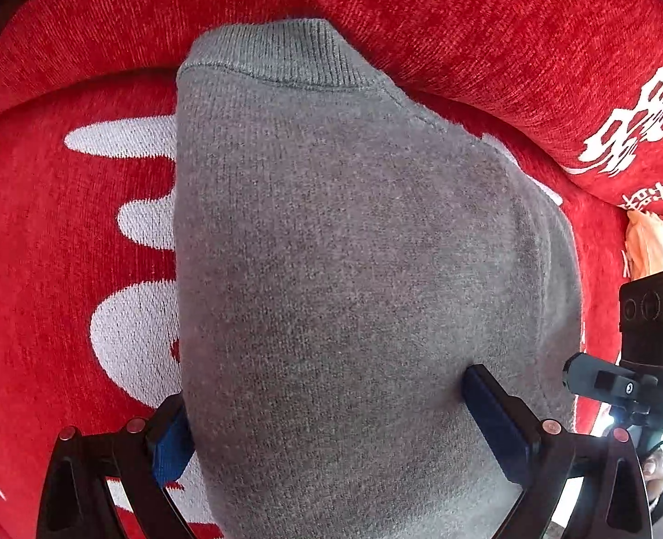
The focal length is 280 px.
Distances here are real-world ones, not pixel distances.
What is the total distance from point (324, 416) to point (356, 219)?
6.9 cm

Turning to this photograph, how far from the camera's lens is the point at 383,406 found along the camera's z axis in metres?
0.092

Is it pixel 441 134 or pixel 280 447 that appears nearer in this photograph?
pixel 280 447

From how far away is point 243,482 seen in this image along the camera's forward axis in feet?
0.234

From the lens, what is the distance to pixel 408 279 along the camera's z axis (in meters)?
0.104

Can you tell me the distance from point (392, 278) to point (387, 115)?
76 millimetres

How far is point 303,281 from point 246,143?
53 mm

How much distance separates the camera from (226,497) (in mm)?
69

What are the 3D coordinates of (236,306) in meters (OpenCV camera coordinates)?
(-0.029, 0.011, 0.082)

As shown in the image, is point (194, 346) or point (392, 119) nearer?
point (194, 346)

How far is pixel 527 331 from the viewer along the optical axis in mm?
128

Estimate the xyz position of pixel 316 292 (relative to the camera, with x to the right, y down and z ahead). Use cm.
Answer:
(-0.5, 0.7, 9.0)

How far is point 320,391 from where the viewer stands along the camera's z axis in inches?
3.35

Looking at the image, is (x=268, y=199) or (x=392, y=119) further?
(x=392, y=119)

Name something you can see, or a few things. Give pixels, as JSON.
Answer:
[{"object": "back cushion", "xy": [479, 38]}, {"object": "red sofa cover", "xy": [65, 292]}, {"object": "orange cloth", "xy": [650, 245]}]

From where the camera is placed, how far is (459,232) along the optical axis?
0.117 metres

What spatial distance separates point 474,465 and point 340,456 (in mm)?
78

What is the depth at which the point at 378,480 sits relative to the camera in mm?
87
